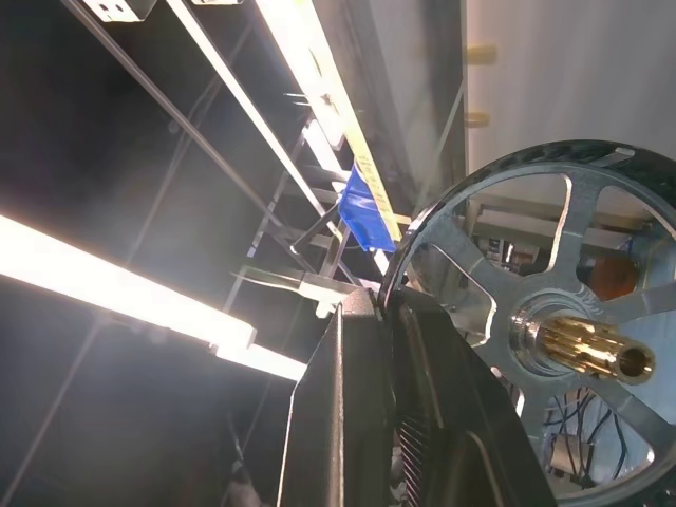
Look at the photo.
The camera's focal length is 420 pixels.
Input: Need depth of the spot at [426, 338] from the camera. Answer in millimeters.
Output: Its depth is about 73 mm.
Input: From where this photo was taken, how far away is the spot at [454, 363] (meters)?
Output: It's 0.07 m away.
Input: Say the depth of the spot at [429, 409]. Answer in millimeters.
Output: 62 mm or so.
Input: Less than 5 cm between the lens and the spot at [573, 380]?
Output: No.
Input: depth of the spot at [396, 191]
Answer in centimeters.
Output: Close to 69 cm.
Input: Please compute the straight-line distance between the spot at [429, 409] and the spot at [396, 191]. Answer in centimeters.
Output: It comes to 64 cm.
